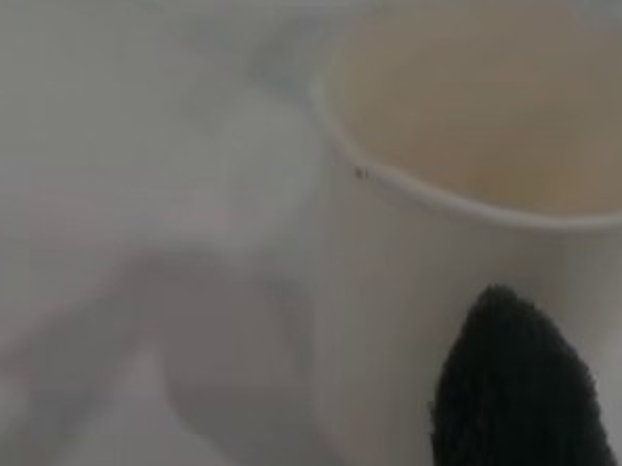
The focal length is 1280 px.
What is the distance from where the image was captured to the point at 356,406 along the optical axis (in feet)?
0.809

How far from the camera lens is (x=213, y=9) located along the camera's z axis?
391mm

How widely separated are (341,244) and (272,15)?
7.33 inches

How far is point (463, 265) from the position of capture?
0.203m

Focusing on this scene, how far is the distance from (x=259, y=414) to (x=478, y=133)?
0.241ft

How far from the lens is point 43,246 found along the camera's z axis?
0.299 m

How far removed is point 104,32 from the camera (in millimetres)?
373

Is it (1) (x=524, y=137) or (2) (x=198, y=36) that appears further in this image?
(2) (x=198, y=36)

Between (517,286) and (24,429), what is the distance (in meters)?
0.109

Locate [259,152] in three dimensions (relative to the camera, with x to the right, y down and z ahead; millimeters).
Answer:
(-14, -21, 337)

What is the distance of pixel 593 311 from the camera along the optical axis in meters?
0.213

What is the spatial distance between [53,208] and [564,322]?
144 millimetres

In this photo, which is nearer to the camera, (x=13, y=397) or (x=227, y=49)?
(x=13, y=397)

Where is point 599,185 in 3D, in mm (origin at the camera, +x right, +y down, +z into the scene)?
(55, -9, 244)

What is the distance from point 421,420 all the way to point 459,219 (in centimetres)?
5.4

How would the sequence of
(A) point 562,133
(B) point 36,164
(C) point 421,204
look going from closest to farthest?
(C) point 421,204, (A) point 562,133, (B) point 36,164

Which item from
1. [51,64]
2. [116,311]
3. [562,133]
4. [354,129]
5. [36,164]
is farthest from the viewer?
[51,64]

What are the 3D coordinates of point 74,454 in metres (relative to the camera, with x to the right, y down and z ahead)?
(-0.046, 0.043, 0.255)

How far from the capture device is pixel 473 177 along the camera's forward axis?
0.863ft

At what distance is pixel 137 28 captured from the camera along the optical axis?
0.378m

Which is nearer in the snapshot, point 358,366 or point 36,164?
point 358,366

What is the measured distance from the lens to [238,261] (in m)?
0.304

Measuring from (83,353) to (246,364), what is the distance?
0.035m
